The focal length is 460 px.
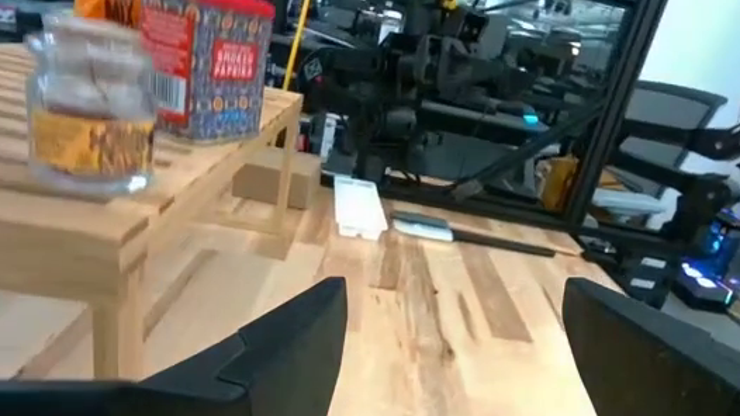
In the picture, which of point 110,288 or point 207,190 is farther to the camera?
point 207,190

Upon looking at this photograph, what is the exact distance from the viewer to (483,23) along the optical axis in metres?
0.613

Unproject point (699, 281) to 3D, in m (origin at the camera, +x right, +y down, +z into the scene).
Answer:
(1.914, 0.428, 2.481)

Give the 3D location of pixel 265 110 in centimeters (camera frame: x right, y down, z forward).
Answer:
(-8.7, -8.2, 39.3)

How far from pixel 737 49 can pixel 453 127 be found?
214.5cm

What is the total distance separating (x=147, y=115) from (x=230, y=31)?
93 mm

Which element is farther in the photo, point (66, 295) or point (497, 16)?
point (497, 16)

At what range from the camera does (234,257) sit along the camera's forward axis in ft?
1.605

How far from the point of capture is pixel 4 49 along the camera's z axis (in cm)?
39.5

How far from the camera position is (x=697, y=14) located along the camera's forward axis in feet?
7.492

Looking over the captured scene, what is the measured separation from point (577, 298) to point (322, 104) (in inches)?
27.37

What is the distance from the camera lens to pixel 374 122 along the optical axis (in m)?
0.718

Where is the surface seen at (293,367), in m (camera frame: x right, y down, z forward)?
(-0.012, 0.025, 0.072)

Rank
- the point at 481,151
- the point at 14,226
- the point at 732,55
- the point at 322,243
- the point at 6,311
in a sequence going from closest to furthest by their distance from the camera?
the point at 14,226 → the point at 6,311 → the point at 322,243 → the point at 481,151 → the point at 732,55

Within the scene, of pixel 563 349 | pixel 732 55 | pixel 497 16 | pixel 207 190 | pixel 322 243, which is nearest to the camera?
pixel 207 190

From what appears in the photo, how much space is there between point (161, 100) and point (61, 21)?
0.090 metres

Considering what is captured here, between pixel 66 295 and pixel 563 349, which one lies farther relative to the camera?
pixel 563 349

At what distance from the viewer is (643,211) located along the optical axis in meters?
1.217

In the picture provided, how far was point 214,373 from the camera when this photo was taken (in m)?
0.063

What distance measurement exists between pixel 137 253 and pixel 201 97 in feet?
0.375

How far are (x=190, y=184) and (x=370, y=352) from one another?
238mm

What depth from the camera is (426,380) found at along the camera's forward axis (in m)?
0.366

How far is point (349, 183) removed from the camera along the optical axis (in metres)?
0.730
